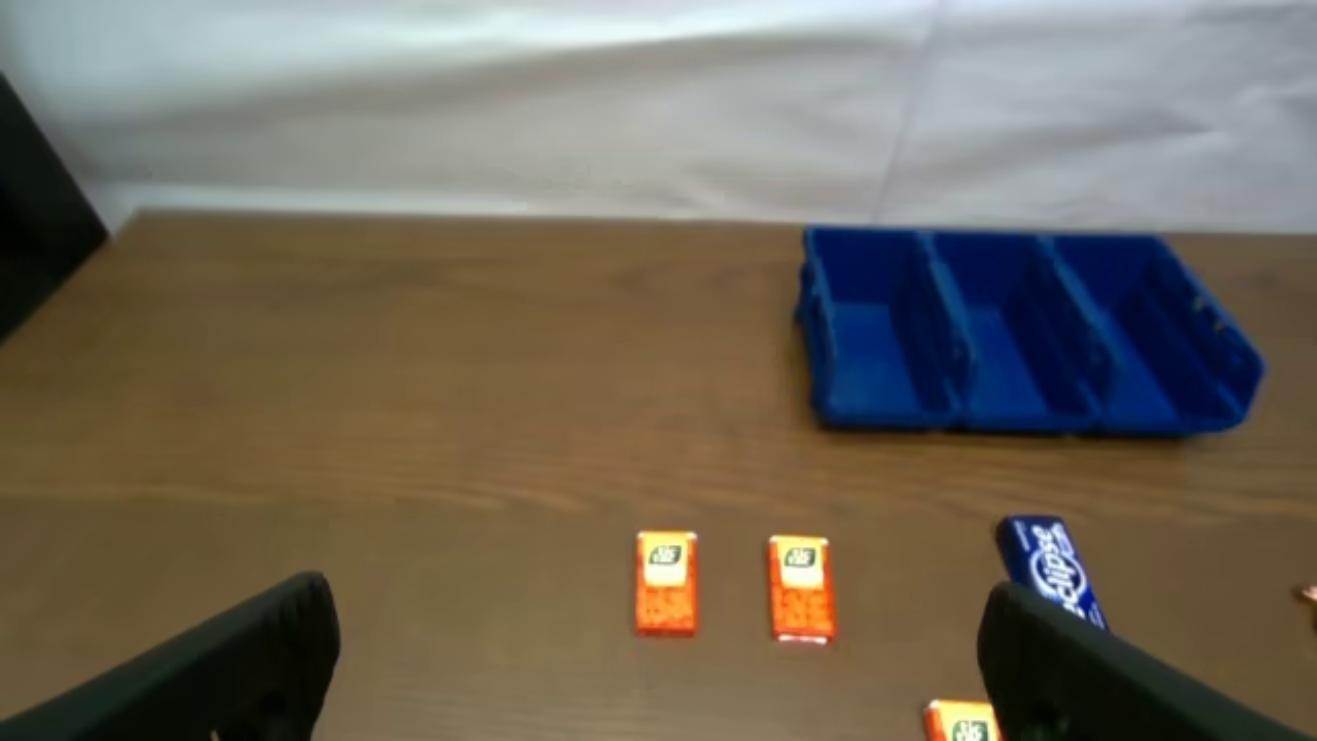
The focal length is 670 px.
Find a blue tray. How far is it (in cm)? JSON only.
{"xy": [1013, 332], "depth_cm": 57.2}
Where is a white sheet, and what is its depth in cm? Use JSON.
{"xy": [1044, 114], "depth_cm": 59.5}
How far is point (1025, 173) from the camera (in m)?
0.64
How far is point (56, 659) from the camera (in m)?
0.39
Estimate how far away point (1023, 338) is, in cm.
55.8
